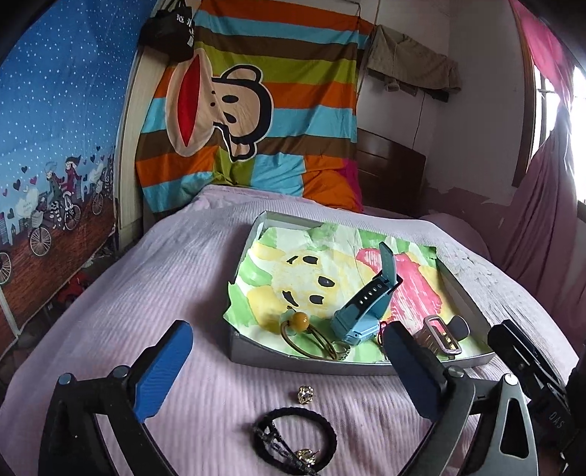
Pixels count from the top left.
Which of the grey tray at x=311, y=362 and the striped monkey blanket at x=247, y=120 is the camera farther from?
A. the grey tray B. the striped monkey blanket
B
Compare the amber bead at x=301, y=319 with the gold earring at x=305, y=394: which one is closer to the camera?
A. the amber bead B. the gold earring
B
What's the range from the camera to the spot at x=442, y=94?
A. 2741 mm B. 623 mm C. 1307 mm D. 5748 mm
C
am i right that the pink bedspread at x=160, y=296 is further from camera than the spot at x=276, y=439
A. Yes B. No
A
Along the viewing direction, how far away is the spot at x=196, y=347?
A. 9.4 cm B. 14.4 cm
B
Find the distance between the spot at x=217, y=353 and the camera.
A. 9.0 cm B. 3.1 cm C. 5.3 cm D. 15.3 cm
D
